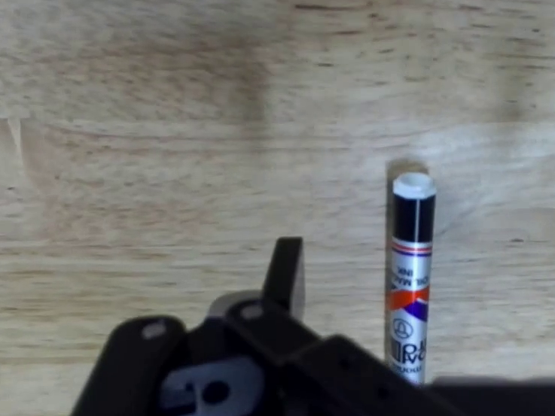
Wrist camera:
Query: The marker seen at (413, 273) is how far from the camera?
(A) 17.3 in (B) 8.2 in
Result: B
Query: The point at (224, 135) is how far from the camera?
(A) 8.0 in (B) 5.1 in (C) 12.7 in
Result: A
Query: The point at (394, 341) is how far from the camera?
(A) 4.3 in (B) 9.0 in
Result: B
Query: The point at (347, 180) is how far from the camera?
(A) 4.2 in (B) 15.8 in (C) 30.6 in (D) 8.2 in
Result: D
Query: The point at (205, 180) is how far from the camera?
(A) 30.8 in (B) 8.3 in (C) 4.3 in (D) 16.0 in
Result: B
Query: The point at (135, 178) is how far from the camera?
(A) 8.4 in (B) 14.2 in
Result: A
Query: Would the point at (52, 9) be more than 5 in from the camera in this shot?
(A) Yes (B) No
Result: A
